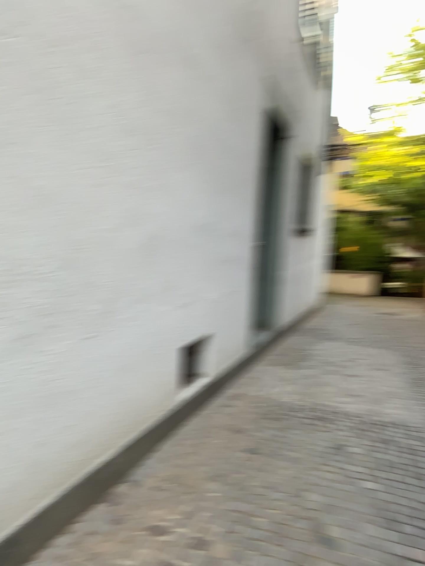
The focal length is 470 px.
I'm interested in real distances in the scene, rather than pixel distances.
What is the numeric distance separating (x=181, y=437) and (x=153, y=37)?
240 cm

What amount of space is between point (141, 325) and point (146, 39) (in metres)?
1.33

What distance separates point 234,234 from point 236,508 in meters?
1.77

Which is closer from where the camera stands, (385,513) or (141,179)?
(141,179)

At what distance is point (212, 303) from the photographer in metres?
3.07

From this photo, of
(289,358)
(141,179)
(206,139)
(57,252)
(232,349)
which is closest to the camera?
(57,252)

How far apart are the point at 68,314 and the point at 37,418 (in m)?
0.46

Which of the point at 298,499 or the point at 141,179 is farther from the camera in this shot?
the point at 298,499

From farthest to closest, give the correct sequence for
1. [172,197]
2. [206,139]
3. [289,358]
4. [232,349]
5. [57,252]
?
[289,358] → [232,349] → [206,139] → [172,197] → [57,252]

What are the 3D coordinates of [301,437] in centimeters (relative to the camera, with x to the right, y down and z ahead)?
(63, 114, 334)

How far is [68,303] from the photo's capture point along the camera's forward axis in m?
2.05

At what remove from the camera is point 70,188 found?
2.00 meters

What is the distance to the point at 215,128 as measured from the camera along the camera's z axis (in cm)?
282

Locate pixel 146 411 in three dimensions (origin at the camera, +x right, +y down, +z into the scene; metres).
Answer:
(-0.33, 0.68, 2.40)

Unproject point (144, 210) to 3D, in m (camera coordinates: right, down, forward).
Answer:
(-0.32, -0.31, 2.20)

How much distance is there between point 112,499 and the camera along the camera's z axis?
2.38 metres

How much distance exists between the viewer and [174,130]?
7.88ft

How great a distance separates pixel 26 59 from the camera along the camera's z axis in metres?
1.85

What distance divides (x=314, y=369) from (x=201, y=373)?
1.96 metres

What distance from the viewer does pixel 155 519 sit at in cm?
219

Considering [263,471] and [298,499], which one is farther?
[263,471]

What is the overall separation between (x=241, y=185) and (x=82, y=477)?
2.17 meters

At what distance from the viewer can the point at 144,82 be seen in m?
2.16
